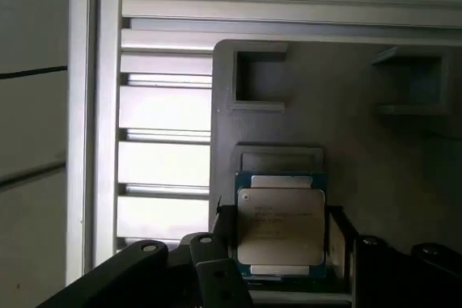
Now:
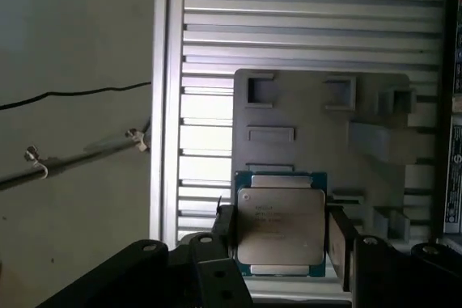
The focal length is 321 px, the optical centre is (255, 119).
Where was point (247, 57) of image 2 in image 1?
[235, 22]
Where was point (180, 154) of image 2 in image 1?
[121, 190]
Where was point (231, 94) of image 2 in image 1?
[207, 84]
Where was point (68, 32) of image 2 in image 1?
[37, 22]
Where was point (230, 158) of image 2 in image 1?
[206, 198]
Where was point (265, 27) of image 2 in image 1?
out of view
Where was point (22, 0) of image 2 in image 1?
out of view
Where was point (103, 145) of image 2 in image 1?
hidden
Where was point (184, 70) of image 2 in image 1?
[124, 44]
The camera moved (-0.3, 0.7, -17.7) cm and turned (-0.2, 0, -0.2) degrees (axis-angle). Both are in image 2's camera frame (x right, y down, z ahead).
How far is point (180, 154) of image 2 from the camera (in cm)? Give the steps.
In image 1: (121, 190)
Lens distortion: small
Without the rotation = (121, 190) rotated by (0.2, 0, 0.2) degrees = (121, 188)
Parallax in x = 121 − 180 = -59 px
Pixels from centre = 121 − 255 = -134 px
Depth = (focal length × move right − pixels from centre × move ahead) ÷ parallax = (321 × (-0.3) − (-134) × (-17.7)) ÷ (-59) = (-96.3 − 2371.8) ÷ (-59) = -2468.1 ÷ (-59) = 41.8 cm
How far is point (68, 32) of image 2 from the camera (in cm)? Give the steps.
In image 1: (37, 22)
Lens distortion: small
Without the rotation = (37, 22) rotated by (0.2, 0, 0.2) degrees = (37, 20)
Parallax in x = 37 − 68 = -31 px
Pixels from centre = 37 − 255 = -218 px
Depth = (focal length × move right − pixels from centre × move ahead) ÷ parallax = (321 × (-0.3) − (-218) × (-17.7)) ÷ (-31) = (-96.3 − 3858.6) ÷ (-31) = -3954.9 ÷ (-31) = 127.6 cm
